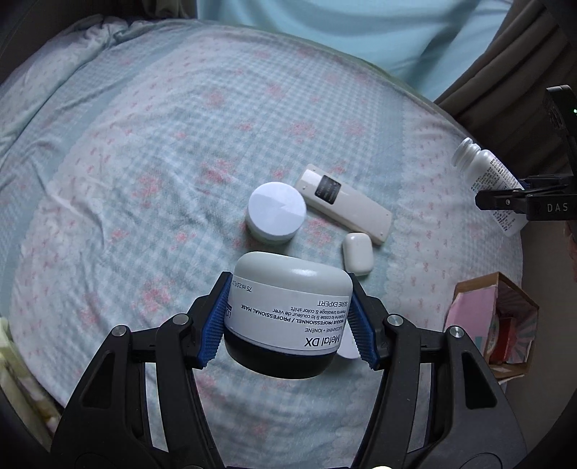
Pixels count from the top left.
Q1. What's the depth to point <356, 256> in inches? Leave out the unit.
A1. 10.8

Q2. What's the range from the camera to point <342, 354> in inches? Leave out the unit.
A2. 7.7

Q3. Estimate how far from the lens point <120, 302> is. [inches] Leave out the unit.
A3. 7.9

